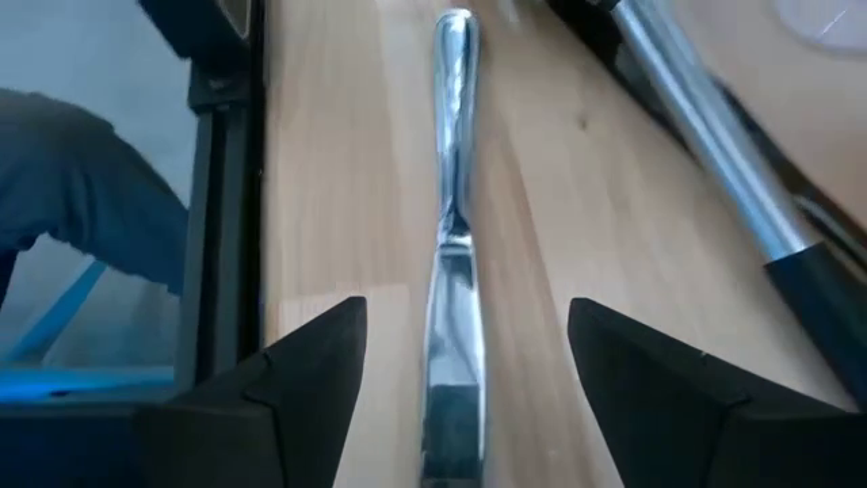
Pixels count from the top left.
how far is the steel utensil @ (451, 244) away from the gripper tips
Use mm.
47
